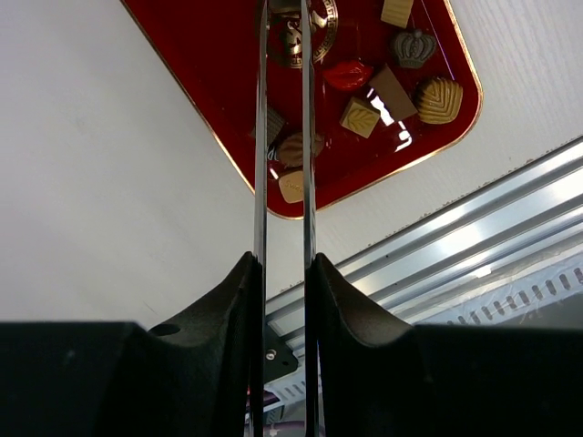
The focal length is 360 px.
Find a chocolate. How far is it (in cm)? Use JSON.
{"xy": [414, 47], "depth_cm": 21.5}
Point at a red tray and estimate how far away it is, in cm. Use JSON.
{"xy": [205, 40], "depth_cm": 24.1}
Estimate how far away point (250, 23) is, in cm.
23.4
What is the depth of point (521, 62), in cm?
22.8
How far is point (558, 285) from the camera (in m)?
0.295
